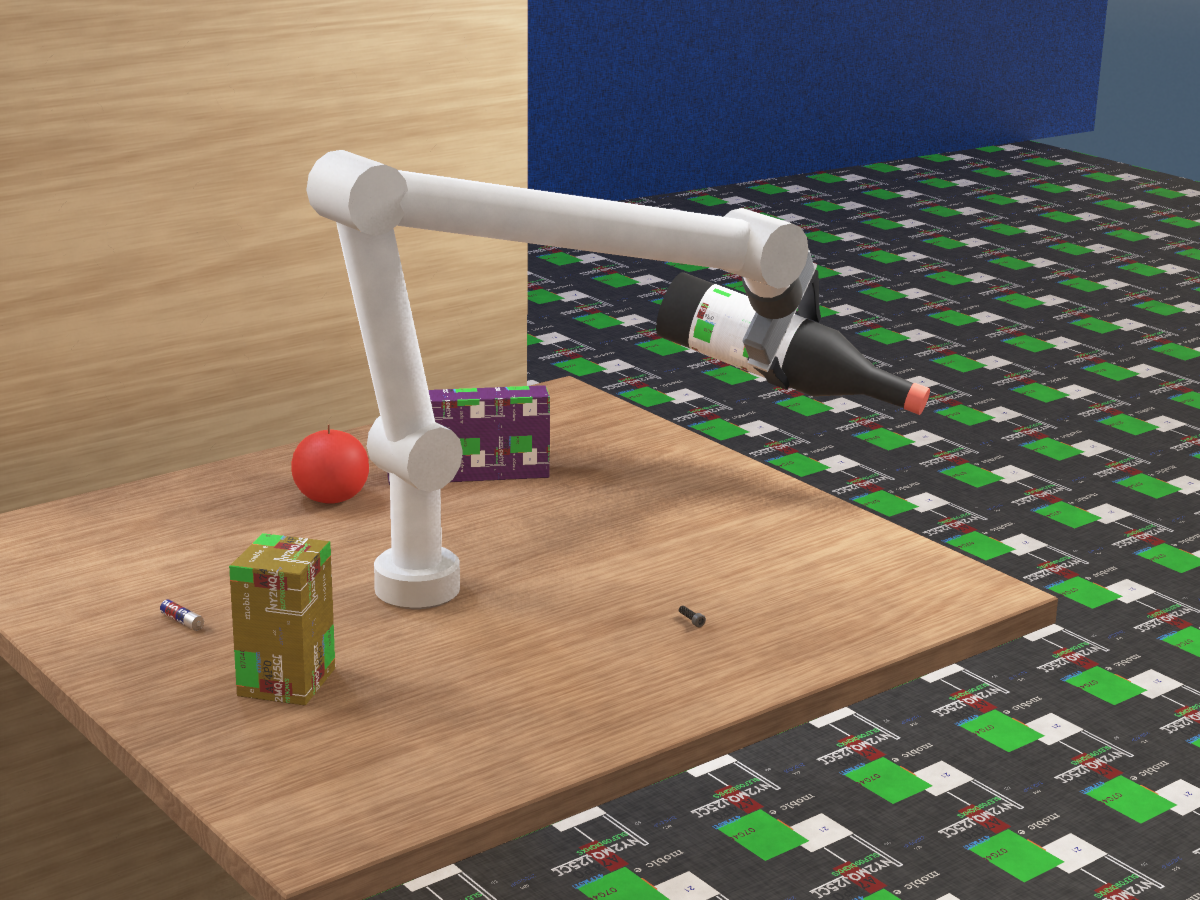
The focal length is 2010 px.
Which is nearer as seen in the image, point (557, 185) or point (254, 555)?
point (254, 555)

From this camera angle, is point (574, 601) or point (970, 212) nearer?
point (574, 601)

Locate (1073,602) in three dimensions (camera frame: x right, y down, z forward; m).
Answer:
(0.835, 0.269, 3.544)

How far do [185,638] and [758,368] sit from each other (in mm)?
638

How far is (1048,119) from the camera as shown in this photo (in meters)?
6.962

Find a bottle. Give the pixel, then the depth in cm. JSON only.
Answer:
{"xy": [798, 353], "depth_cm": 213.9}

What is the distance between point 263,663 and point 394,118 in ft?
2.861

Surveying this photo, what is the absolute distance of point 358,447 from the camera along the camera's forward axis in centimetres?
211.2

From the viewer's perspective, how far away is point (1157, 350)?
15.900 ft

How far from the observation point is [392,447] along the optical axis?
185.1cm

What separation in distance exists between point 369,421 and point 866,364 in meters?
0.664

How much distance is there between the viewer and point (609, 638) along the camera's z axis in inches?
72.72

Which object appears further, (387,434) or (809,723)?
(809,723)

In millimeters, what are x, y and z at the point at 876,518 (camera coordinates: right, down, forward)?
(291, 72, 2113)

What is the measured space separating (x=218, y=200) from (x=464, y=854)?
977 mm

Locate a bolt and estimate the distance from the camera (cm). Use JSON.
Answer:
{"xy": [693, 616], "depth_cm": 186.9}

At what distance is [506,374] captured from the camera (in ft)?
8.506

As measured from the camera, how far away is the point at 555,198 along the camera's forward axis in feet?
5.913

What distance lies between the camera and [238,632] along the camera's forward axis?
1.711 m
